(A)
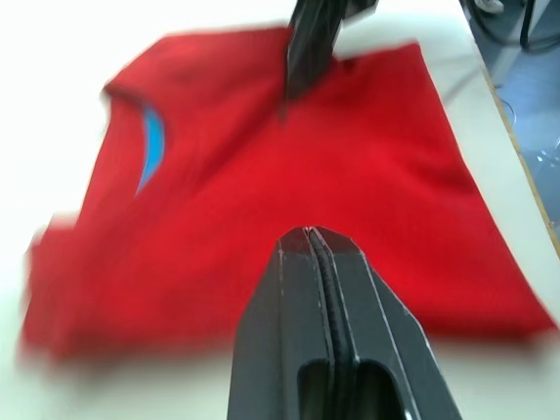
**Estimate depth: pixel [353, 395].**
6.0 centimeters.

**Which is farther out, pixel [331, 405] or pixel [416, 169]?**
Pixel [416, 169].

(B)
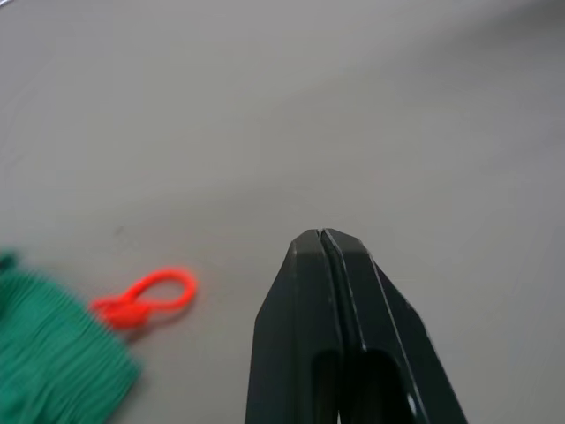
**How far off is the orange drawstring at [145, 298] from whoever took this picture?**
16.3 centimeters.

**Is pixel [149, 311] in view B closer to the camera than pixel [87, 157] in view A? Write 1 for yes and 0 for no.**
1

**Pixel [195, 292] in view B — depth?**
16.3 centimeters.

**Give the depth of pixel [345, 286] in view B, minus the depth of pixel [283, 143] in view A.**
-13.2 centimeters.

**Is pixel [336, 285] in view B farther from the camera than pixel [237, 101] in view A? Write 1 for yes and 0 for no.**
0

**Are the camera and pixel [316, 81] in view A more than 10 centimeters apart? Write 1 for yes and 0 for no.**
1

